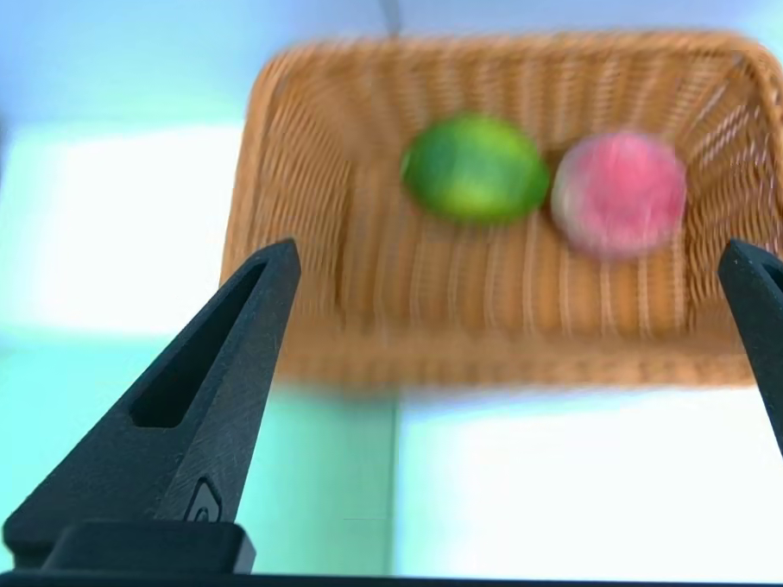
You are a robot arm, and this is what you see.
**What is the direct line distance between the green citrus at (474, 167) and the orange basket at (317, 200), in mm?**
Roughly 108 millimetres in a straight line.

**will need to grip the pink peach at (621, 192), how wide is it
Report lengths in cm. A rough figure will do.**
Maybe 7 centimetres.

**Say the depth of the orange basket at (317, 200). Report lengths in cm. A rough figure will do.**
Approximately 35 centimetres.

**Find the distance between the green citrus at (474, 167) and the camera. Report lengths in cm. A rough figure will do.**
The camera is 31 centimetres from the green citrus at (474, 167).

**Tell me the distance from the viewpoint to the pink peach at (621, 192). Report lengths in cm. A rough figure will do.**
Approximately 30 centimetres.

